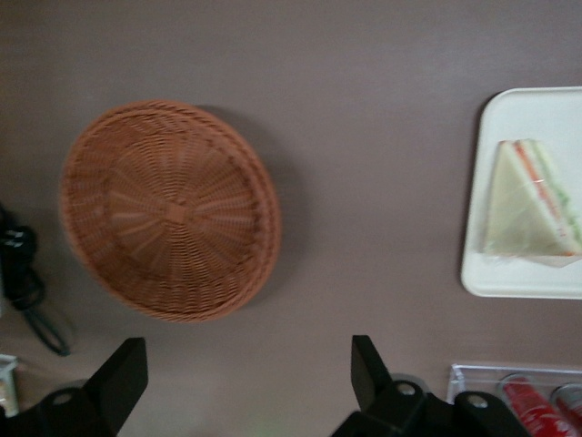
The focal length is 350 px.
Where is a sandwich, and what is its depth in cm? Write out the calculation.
Position in the image: (532, 222)
Opposite edges: (532, 140), (532, 255)
Span in pixels = 255 - 140 = 115 px
Actual span ≈ 14.2 cm
Distance from the camera = focal length × actual span / span in pixels = 350 × 14.2 / 115 = 43.2 cm
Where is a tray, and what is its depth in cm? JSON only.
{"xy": [546, 114], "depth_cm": 40.9}
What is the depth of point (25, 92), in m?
0.474
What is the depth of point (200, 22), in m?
0.423
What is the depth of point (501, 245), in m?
0.455
